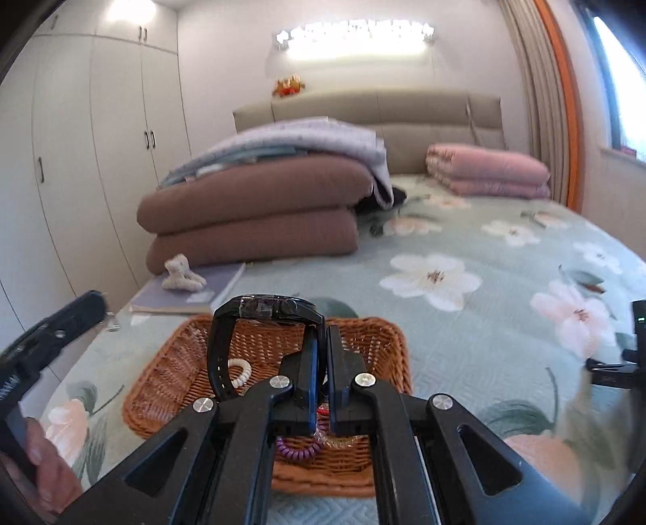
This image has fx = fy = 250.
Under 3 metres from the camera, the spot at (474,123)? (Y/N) Y
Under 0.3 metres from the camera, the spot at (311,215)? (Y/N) N
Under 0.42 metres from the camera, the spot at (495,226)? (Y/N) N
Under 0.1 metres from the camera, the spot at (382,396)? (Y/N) Y
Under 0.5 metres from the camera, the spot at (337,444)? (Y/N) Y
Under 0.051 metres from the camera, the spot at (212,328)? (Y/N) N
